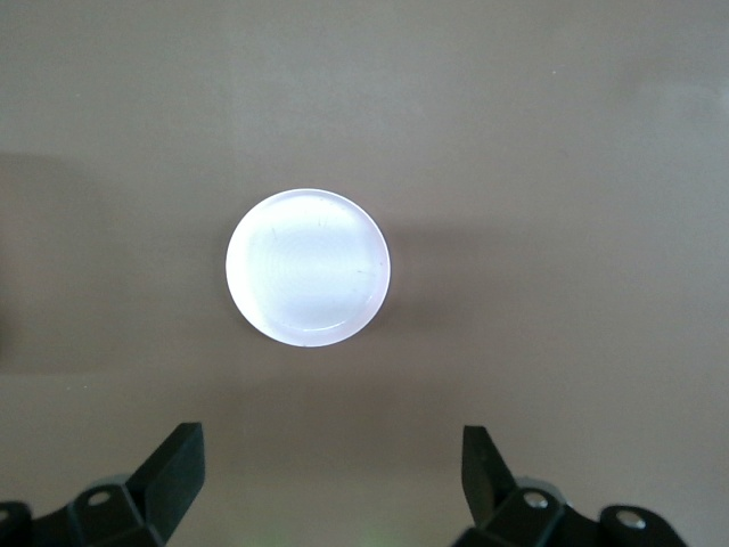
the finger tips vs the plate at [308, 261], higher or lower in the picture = lower
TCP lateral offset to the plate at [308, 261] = 5.5 centimeters left
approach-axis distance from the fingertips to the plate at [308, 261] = 35.7 centimeters
